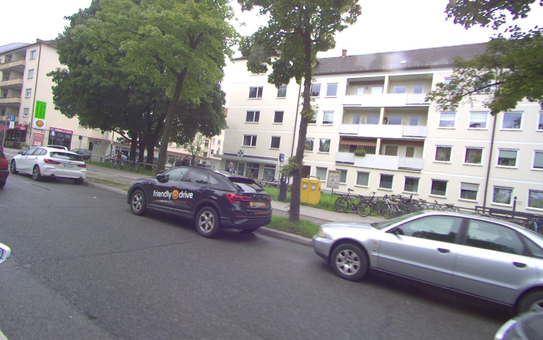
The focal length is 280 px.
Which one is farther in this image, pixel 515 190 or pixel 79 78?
pixel 515 190

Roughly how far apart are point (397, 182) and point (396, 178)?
1.30ft

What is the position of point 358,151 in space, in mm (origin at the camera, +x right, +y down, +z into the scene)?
(8578, -2477, 27912)

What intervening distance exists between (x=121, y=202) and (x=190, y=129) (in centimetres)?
1961

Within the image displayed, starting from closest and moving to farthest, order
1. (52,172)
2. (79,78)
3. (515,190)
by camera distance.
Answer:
(52,172) → (79,78) → (515,190)

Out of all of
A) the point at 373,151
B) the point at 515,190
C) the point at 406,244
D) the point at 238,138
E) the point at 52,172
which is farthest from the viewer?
the point at 238,138

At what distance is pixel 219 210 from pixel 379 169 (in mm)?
23906

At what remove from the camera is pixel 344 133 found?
95.3ft

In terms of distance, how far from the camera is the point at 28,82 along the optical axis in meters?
41.0

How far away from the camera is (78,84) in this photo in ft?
59.4

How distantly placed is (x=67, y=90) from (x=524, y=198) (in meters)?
36.7

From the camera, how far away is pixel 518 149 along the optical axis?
72.6ft

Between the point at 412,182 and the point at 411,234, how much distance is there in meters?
24.0

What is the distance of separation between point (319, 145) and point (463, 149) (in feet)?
42.6

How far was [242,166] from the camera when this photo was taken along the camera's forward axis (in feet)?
116

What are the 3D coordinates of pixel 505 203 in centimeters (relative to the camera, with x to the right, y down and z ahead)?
(1869, 201, 2243)

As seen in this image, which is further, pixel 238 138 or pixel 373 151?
pixel 238 138

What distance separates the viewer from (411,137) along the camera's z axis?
84.5 feet

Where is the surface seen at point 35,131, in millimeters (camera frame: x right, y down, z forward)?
(-33899, -6286, 39858)

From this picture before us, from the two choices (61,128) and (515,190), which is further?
(61,128)

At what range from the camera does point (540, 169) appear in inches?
844

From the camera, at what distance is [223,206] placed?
243 inches

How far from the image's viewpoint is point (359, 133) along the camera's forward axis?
92.4 feet
